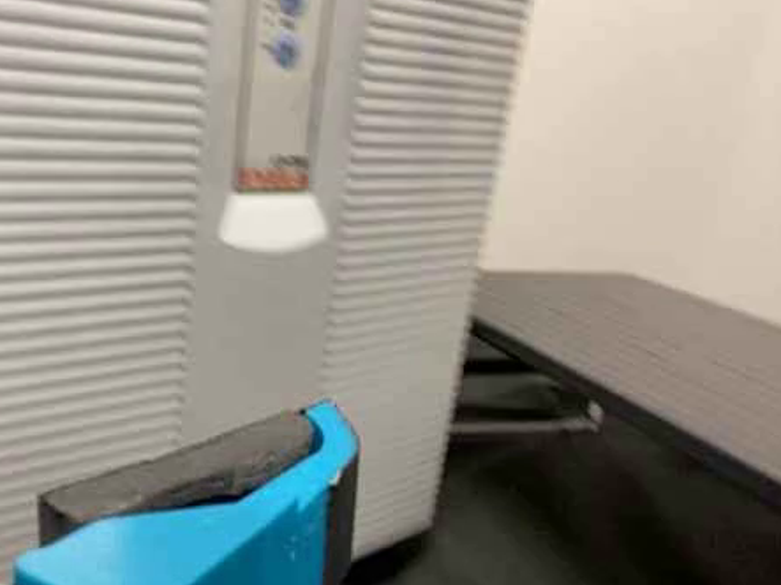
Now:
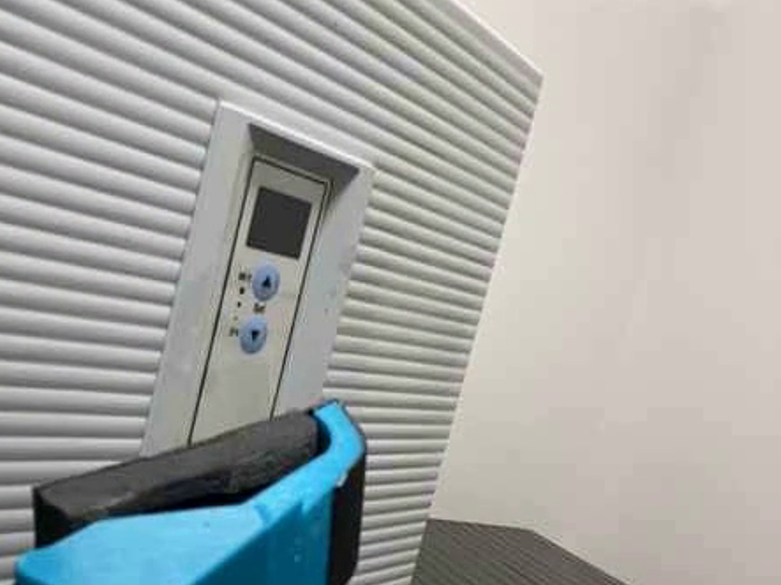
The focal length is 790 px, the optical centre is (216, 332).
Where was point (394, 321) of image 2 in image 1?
[426, 36]
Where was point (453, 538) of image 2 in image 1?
[538, 286]
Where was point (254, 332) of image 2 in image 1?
[287, 47]
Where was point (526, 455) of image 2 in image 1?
[634, 223]
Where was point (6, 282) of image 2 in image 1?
[61, 2]
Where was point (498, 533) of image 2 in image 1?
[587, 282]
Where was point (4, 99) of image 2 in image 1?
out of view
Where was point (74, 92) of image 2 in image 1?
out of view
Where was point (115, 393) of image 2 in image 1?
[166, 102]
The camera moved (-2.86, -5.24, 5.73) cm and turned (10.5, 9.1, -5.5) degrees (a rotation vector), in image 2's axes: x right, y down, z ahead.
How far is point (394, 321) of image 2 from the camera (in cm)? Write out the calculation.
Same point in image 1: (426, 36)
Lens distortion: small
Corrected for the turn = (426, 36) rotated by (-10.5, -9.1, 5.5) degrees = (308, 212)
Parallax in y = 212 - 321 = -109 px
Pixels from centre = 212 - 332 = -120 px
Depth = (focal length × move down - pixels from centre × move ahead) / parallax = (790 × (-5.24) - (-120) × 5.73) / (-109) = (-4139.6 - (-687.6)) / (-109) = -3452 / (-109) = 31.7 cm
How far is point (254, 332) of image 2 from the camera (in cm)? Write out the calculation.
Same point in image 1: (287, 47)
Lens distortion: small
Corrected for the turn = (287, 47) rotated by (-10.5, -9.1, 5.5) degrees = (180, 205)
Parallax in y = 205 - 332 = -127 px
Pixels from centre = 205 - 332 = -127 px
Depth = (focal length × move down - pixels from centre × move ahead) / parallax = (790 × (-5.24) - (-127) × 5.73) / (-127) = (-4139.6 - (-727.71)) / (-127) = -3411.89 / (-127) = 26.9 cm
